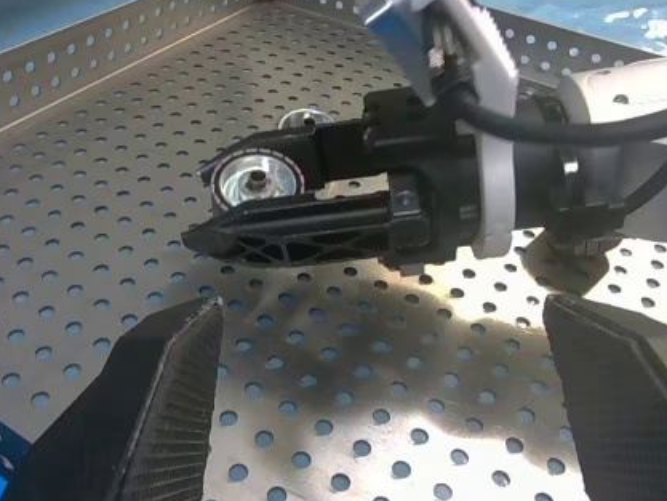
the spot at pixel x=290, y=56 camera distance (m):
0.438
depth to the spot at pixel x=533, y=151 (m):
0.207
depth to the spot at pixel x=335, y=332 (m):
0.253
